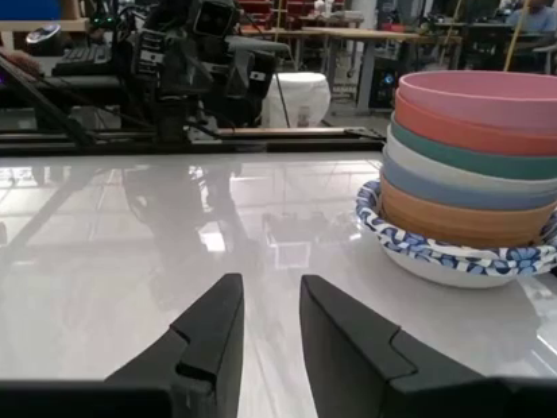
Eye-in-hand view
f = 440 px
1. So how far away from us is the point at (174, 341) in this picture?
The point at (174, 341) sits about 6.9 cm away.
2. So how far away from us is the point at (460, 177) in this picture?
The point at (460, 177) sits about 38.6 cm away.
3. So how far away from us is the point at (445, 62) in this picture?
The point at (445, 62) sits about 436.6 cm away.
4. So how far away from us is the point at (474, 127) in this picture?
The point at (474, 127) sits about 36.6 cm away.
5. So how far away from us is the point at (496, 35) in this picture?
The point at (496, 35) sits about 400.8 cm away.
